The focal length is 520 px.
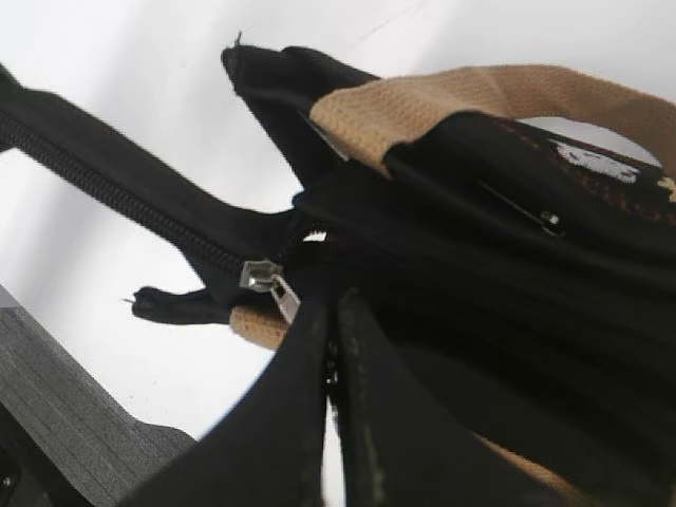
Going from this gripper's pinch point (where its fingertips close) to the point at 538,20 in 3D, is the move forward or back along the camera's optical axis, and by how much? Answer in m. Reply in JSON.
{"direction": "forward", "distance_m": 0.178}

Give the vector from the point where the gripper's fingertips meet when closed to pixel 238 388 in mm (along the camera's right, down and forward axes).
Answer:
(-74, 87, 260)

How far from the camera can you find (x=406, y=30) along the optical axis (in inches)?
13.55

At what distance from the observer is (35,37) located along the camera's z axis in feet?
1.58

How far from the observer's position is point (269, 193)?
14.70 inches

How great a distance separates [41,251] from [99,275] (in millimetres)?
74

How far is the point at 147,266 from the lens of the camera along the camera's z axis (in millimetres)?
425

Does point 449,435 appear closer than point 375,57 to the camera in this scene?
Yes

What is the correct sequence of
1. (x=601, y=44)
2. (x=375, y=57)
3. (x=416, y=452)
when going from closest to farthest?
1. (x=416, y=452)
2. (x=601, y=44)
3. (x=375, y=57)

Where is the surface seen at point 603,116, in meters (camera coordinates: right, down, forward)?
(0.124, -0.056, 0.247)

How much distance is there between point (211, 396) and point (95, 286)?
0.15m

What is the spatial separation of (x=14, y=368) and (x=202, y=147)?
1145mm

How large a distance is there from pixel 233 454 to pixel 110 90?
44.2cm

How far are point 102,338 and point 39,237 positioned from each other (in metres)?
0.12

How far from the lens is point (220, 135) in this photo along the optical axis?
15.40 inches

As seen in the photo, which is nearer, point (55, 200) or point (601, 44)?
point (601, 44)

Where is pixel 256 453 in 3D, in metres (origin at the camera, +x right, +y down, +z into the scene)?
(-0.010, 0.027, 0.065)

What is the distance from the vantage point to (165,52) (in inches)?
16.69

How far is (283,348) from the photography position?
0.09 metres

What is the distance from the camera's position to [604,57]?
11.17 inches

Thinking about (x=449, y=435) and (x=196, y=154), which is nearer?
(x=449, y=435)

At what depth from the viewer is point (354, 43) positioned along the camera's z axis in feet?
1.18

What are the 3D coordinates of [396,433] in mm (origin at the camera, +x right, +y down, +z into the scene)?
(8, 27, 70)

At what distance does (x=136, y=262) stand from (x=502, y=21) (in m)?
0.33

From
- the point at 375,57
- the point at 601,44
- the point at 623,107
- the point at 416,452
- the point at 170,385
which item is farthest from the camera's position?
the point at 170,385

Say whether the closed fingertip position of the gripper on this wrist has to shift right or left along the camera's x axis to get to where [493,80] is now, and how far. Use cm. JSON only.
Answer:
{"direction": "right", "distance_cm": 7.4}

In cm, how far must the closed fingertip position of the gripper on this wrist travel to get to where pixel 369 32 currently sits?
28.7
